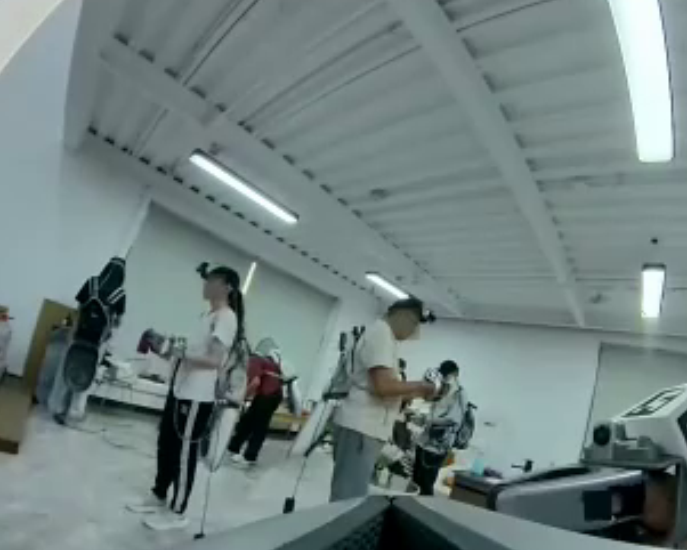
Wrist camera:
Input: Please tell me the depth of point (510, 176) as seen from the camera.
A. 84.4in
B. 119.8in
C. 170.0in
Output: A.
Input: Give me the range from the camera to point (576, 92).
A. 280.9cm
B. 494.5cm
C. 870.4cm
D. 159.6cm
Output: D.
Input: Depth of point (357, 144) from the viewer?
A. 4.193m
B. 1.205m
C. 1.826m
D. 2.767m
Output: D.
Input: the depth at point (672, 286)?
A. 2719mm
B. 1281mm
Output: A.
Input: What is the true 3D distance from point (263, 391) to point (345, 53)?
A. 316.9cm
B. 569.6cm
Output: A.
